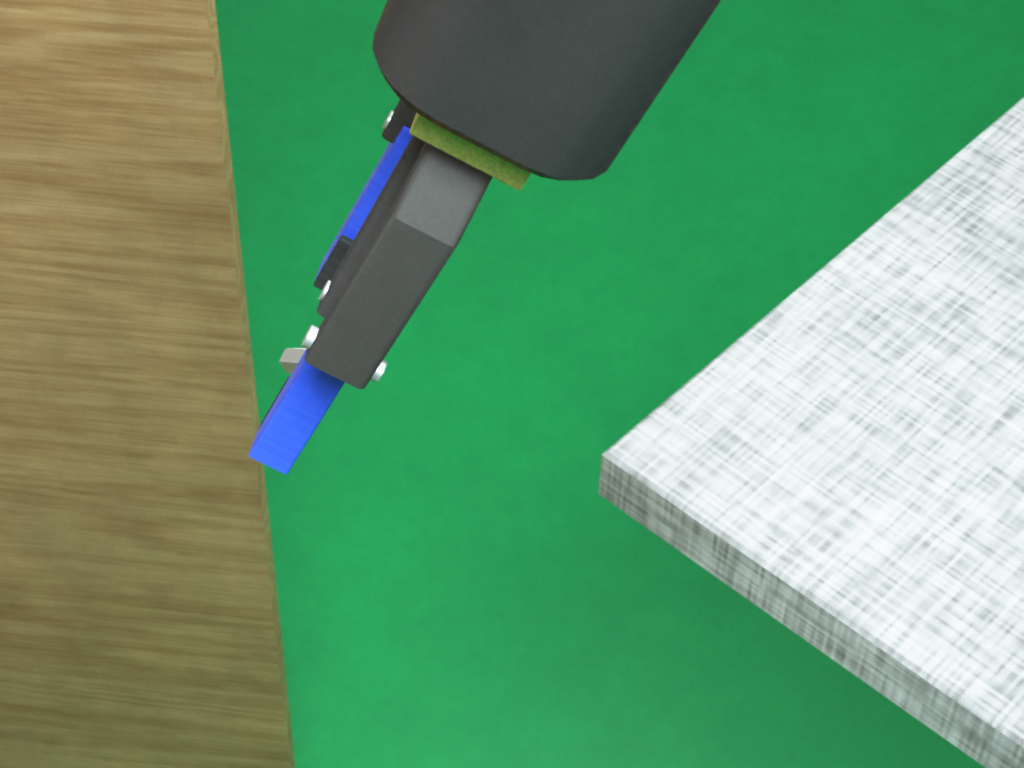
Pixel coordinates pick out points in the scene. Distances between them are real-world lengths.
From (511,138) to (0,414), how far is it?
2.629ft

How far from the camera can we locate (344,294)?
387 millimetres

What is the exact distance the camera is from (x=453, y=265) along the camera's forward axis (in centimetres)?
192.5

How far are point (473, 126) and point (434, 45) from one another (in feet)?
0.052

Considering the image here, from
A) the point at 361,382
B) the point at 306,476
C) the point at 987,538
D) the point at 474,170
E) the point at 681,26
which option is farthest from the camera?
the point at 306,476

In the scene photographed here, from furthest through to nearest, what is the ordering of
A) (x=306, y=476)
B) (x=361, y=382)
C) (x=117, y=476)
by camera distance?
(x=306, y=476), (x=117, y=476), (x=361, y=382)

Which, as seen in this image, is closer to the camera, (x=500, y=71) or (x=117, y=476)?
(x=500, y=71)

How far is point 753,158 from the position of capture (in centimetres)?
203.4

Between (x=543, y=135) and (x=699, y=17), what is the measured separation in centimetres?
3.3

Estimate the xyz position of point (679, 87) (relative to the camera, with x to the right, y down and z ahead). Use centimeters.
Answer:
(17.0, -30.1, 210.4)

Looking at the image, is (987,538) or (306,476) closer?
(987,538)

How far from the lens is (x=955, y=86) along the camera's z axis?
211.5 centimetres

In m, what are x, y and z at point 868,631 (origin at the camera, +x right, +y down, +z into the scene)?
(0.140, 0.097, 0.811)

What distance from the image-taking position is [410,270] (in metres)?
0.379

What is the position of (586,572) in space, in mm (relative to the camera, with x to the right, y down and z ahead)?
(61, 154, 1689)

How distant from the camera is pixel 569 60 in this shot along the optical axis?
0.344 metres

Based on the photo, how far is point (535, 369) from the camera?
72.38 inches

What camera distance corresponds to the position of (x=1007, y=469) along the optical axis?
869mm

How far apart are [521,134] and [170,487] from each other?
810 mm

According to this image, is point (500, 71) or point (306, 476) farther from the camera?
point (306, 476)

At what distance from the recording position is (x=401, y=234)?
1.226 feet

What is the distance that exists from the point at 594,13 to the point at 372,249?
0.067 metres

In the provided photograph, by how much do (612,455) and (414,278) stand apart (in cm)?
49.6
